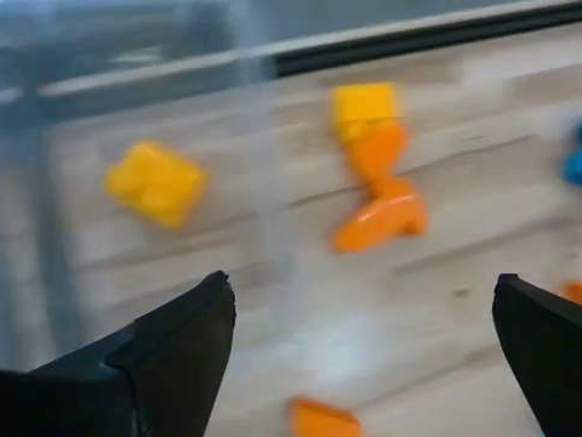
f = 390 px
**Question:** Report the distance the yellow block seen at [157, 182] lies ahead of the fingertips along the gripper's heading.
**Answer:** ~236mm

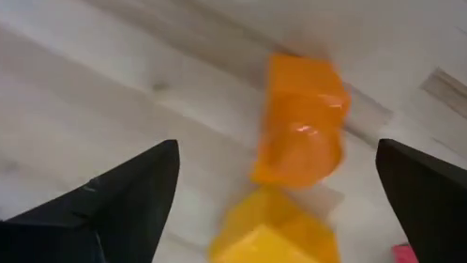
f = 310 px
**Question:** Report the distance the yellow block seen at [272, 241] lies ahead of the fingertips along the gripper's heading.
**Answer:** ~29mm

